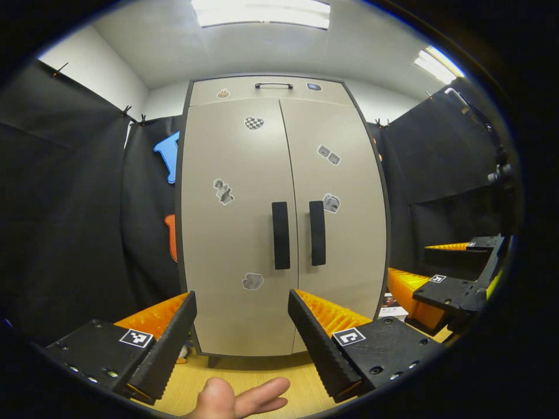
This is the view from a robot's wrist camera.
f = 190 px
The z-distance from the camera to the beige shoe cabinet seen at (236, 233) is 34.2 cm.
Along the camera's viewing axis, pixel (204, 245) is 32.9 cm out.
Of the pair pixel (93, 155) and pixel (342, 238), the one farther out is pixel (93, 155).
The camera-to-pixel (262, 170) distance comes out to 36.7 cm.
